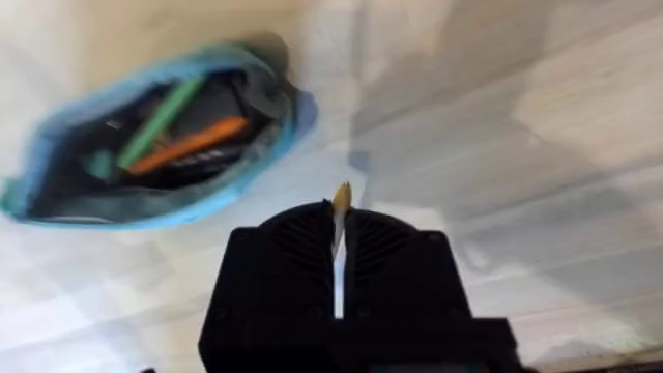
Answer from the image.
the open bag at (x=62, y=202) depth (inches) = 10.9
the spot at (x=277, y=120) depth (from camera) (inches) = 9.7
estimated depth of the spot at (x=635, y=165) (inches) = 9.8
